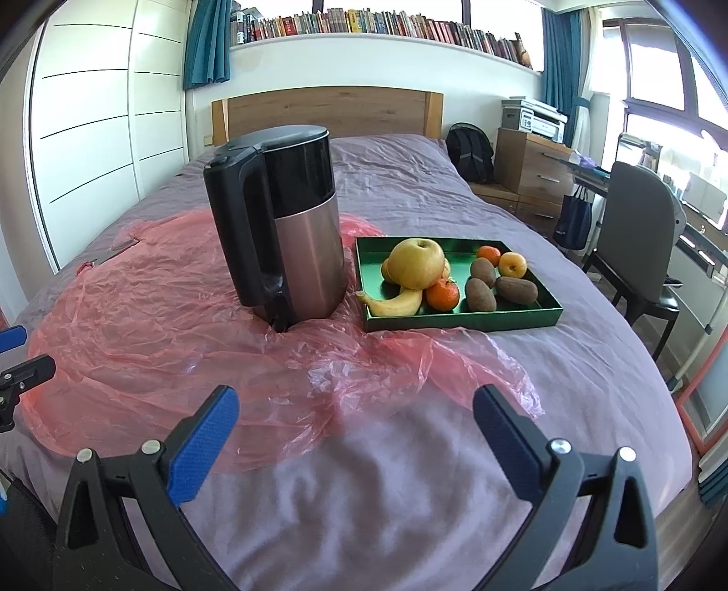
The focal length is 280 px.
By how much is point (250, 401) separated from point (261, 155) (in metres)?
0.227

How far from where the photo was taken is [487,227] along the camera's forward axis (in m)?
0.645

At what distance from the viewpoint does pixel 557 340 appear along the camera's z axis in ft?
1.008

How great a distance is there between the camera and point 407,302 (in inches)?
13.39

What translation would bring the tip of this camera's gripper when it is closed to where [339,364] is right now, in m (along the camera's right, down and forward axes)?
(-0.017, 0.022, 0.143)

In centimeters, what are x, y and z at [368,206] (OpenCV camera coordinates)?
(3.5, -25.9, 70.6)

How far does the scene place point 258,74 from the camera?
1333 millimetres

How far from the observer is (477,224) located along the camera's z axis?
0.656 metres

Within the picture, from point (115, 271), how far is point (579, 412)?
83.7 centimetres

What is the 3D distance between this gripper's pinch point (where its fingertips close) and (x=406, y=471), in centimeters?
12.2

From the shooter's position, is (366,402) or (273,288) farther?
(273,288)

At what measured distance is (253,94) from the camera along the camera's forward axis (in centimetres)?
138.6

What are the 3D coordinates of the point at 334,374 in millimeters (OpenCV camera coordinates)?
(-20, 65, 259)

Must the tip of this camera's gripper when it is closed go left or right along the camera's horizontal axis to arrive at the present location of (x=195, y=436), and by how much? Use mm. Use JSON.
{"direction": "left", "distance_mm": 52}

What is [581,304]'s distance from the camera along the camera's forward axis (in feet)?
1.219

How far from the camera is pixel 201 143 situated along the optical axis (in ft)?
5.283

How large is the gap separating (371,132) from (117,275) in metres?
1.666

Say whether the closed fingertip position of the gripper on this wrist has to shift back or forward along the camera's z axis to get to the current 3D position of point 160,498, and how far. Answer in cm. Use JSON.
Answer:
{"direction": "back", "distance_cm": 8.6}

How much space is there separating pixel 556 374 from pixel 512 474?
0.263 m

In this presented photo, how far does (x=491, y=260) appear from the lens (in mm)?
445

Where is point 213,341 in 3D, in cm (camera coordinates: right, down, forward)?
(-17.5, 4.5, 31.2)

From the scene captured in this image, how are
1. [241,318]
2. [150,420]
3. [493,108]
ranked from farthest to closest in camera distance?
[493,108] → [241,318] → [150,420]

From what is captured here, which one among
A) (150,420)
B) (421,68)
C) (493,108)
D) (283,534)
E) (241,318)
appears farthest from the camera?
(493,108)

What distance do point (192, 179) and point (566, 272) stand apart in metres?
1.530

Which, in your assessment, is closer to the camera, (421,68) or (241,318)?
(241,318)

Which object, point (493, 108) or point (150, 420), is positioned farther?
point (493, 108)

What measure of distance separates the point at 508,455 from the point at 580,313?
42.9cm
